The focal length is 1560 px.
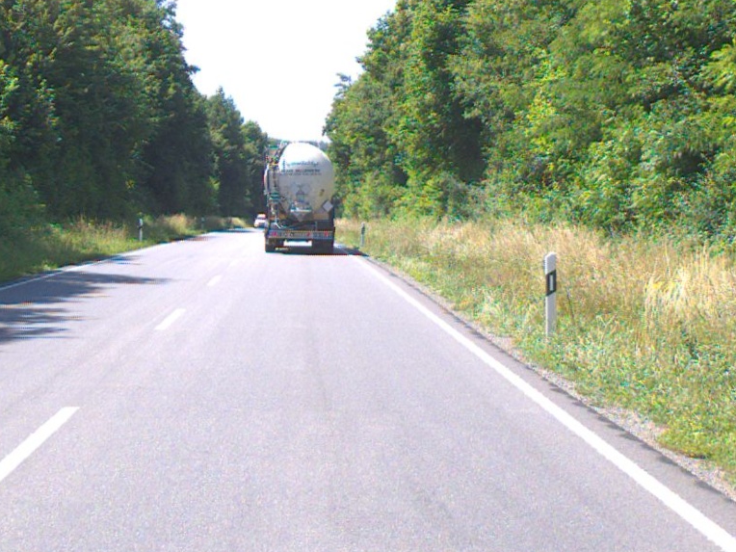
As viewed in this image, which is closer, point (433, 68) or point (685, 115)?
point (685, 115)

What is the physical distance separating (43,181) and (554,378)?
54.8m

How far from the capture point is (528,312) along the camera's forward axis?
22.6 meters

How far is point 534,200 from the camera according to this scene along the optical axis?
166ft

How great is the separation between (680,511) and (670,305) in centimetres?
837

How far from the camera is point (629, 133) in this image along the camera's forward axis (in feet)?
108

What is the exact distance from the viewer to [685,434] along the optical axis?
1088 centimetres

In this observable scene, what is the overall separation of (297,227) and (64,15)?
26.1 meters

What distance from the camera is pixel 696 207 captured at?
28098mm

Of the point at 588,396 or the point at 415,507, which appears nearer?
the point at 415,507

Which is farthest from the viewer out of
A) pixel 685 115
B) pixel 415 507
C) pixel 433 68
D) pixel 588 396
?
pixel 433 68

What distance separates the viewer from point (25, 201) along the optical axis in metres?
60.4

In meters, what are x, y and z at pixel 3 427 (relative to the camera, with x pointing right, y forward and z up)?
(-2.59, 11.04, -1.02)

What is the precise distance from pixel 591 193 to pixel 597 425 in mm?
23608

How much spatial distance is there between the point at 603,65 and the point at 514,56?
2007 centimetres

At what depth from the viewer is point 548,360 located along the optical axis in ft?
55.9

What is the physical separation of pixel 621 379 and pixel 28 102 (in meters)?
53.8

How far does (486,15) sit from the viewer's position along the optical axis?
183ft

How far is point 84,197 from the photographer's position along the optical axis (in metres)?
77.0

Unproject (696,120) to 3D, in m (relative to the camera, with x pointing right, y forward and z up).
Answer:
(6.00, 28.46, 2.71)

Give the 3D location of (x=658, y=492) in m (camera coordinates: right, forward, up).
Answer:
(1.59, 8.62, -1.13)

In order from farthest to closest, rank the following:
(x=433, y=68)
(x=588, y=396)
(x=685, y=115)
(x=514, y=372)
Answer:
(x=433, y=68) > (x=685, y=115) > (x=514, y=372) > (x=588, y=396)
